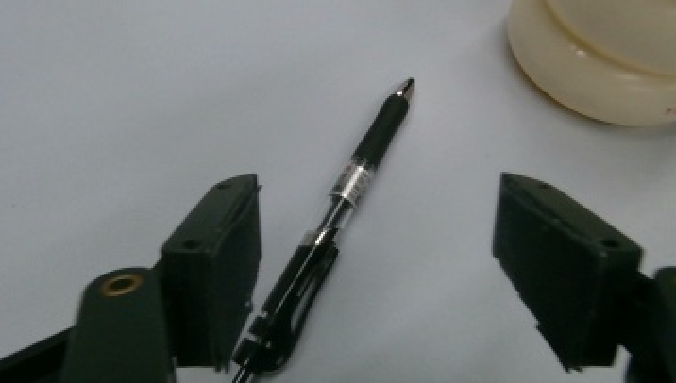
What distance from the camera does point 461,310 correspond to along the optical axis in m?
0.15

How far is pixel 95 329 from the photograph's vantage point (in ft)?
0.18

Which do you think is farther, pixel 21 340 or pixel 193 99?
pixel 193 99

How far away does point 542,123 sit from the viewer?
19.3 cm

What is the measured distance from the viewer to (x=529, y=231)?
86 mm

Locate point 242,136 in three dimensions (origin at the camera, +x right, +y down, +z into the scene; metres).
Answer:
(-0.041, -0.024, 0.176)

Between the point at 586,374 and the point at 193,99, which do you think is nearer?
the point at 586,374

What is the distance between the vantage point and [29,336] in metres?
0.13

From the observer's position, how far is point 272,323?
0.13 metres

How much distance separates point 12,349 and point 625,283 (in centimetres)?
16.9

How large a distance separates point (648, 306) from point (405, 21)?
0.19m

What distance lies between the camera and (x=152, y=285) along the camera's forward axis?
65mm

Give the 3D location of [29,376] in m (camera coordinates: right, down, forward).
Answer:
(-0.045, 0.027, 0.059)

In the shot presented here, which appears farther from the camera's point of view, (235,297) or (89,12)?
(89,12)

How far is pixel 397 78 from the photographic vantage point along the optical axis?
199 millimetres

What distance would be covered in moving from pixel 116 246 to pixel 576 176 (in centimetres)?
19.1

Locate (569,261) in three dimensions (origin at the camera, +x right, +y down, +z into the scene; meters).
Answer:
(0.042, 0.013, 0.074)

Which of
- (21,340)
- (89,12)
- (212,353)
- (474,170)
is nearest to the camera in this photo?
(212,353)

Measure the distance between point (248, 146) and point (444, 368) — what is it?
0.373ft

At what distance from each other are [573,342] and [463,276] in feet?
0.27

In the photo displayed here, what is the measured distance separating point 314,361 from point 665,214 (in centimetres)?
16.0

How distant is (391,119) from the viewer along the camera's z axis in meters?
0.17

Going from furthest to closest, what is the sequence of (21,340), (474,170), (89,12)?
(89,12) → (474,170) → (21,340)
